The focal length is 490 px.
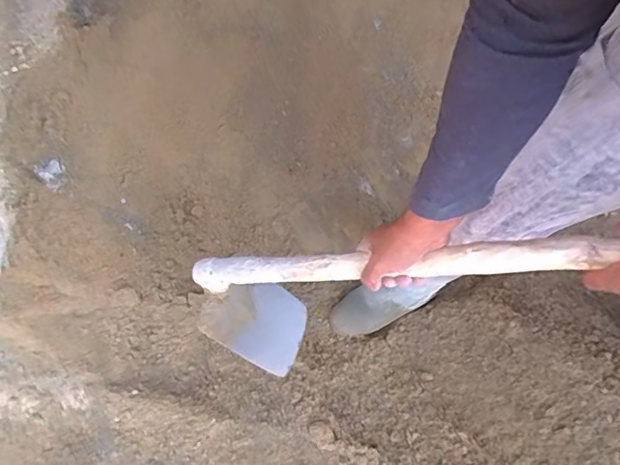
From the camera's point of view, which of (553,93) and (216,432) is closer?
(553,93)

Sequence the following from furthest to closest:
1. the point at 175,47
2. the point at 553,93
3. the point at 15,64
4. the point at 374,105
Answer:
the point at 374,105 > the point at 175,47 > the point at 15,64 > the point at 553,93

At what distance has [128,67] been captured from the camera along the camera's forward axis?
1084mm

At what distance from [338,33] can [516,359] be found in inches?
37.37

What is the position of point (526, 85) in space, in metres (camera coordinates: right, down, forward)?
(0.188, -0.129, 0.441)

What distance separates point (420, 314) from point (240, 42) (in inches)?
32.02

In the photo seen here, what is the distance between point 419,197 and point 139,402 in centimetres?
82.1

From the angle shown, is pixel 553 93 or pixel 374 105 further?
pixel 374 105

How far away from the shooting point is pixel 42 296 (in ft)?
3.346

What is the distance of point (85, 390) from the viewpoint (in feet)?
3.449

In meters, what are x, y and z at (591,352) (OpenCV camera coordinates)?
(0.560, 0.239, 1.016)

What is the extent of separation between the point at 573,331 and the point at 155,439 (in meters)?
0.914

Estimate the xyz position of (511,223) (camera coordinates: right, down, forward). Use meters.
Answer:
(0.278, -0.013, 0.699)

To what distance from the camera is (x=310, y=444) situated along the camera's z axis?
932mm

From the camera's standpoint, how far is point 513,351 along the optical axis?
3.456 feet

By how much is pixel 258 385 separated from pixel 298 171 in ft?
1.850

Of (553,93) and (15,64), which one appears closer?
(553,93)

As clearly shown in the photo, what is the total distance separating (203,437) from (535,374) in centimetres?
69.7

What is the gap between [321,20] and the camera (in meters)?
1.352

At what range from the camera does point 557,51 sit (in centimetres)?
41.8

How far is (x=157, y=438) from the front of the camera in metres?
1.050

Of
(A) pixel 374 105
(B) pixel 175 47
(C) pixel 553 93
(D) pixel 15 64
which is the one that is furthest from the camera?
(A) pixel 374 105

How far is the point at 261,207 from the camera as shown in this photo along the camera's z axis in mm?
1253
